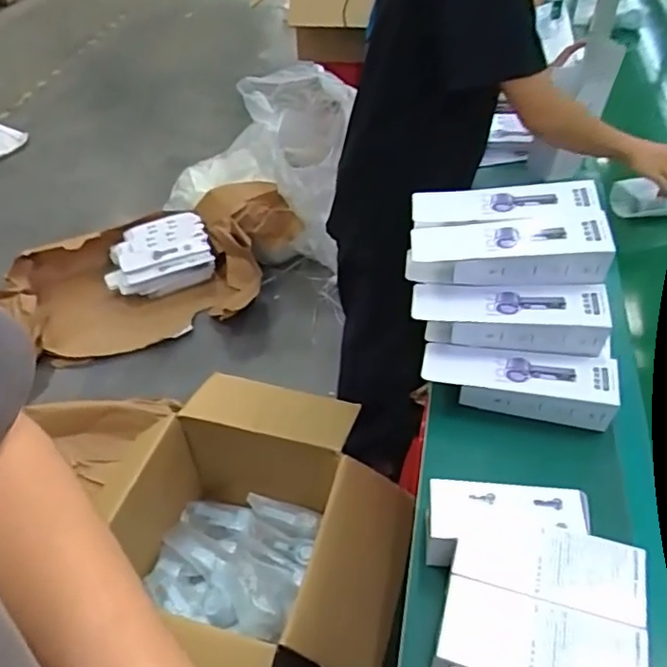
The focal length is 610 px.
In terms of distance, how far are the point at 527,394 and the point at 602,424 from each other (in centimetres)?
10.6

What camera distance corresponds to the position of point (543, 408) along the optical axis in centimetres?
80.7

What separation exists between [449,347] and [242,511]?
2.871 ft

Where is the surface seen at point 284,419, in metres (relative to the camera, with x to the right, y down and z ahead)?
(-0.110, 0.193, 1.359)

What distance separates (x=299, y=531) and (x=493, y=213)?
3.050ft

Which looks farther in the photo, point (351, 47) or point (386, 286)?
point (351, 47)

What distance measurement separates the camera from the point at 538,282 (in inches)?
31.71

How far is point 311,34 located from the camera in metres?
2.53

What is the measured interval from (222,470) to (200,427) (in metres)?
0.15

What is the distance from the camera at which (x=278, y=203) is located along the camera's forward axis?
7.166 feet

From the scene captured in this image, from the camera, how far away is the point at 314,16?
2.43 meters

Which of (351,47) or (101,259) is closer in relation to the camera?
(101,259)

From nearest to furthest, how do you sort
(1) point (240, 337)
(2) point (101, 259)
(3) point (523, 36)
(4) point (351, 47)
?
1. (3) point (523, 36)
2. (1) point (240, 337)
3. (2) point (101, 259)
4. (4) point (351, 47)

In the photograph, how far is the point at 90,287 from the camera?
89.59 inches

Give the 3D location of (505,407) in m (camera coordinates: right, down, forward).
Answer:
(0.235, 0.100, 0.826)

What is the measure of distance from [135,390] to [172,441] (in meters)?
0.60

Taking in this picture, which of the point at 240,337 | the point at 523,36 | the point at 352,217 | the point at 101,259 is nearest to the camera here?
the point at 523,36

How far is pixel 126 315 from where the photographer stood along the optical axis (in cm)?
222.1

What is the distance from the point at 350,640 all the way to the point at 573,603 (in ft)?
2.23

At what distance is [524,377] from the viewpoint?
804 millimetres

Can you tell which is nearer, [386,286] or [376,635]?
[376,635]

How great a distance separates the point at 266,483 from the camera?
1461 mm

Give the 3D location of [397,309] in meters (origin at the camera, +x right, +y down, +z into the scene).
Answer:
(0.137, -0.052, 1.299)
